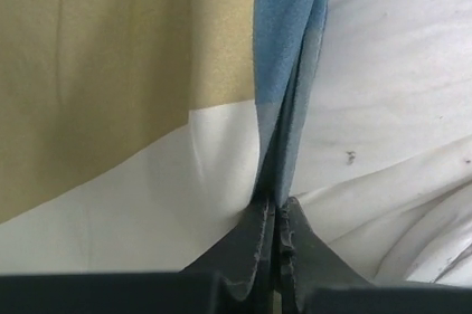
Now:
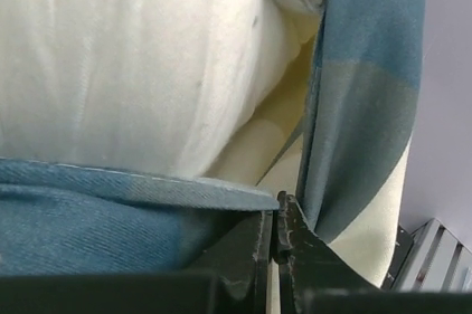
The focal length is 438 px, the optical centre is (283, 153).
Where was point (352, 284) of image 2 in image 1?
on the gripper
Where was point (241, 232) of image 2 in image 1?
on the gripper
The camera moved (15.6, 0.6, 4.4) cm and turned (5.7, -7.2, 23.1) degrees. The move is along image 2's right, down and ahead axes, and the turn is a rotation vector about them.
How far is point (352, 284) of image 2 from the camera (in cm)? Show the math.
Match in image 1: it moves with the camera, so can't triangulate
Depth ≈ 7.6 cm
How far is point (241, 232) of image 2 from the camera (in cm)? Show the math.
Match in image 1: it moves with the camera, so can't triangulate
Depth ≈ 10.7 cm
